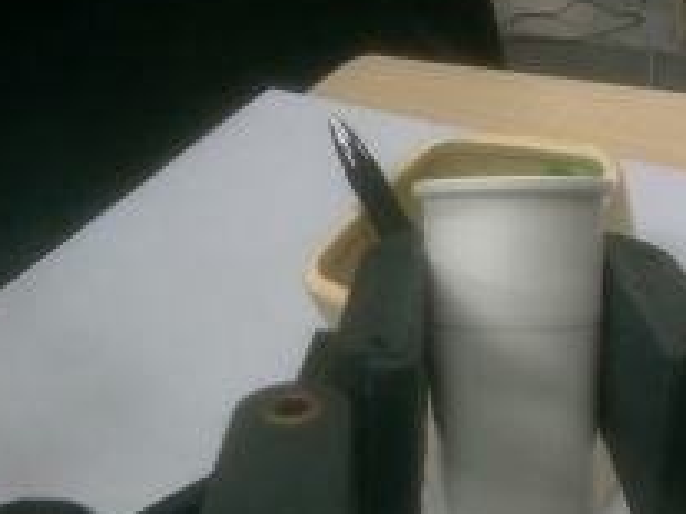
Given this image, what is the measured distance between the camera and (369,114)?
529mm

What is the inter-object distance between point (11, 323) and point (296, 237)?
0.650 ft

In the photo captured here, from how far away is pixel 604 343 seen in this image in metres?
0.08

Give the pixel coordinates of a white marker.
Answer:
[512, 392]

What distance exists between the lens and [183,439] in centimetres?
35.5

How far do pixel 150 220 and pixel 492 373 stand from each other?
476 mm

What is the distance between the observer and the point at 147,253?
1.637 ft

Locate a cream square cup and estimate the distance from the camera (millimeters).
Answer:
(333, 263), 230 millimeters

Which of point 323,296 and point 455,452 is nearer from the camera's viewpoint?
point 455,452

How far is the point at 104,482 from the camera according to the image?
356 millimetres

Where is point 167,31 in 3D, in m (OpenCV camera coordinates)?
(-0.228, -0.298, 0.985)

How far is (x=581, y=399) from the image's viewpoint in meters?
0.08

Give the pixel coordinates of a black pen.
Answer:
(359,174)

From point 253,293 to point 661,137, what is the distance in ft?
0.85

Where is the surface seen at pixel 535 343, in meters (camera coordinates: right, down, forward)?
(0.021, 0.010, 0.077)

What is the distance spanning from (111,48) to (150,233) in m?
0.51

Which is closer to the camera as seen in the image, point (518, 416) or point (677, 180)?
point (518, 416)

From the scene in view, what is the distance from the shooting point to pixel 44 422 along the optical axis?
407 millimetres

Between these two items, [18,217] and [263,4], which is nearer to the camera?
[18,217]

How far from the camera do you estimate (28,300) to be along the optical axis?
514 mm
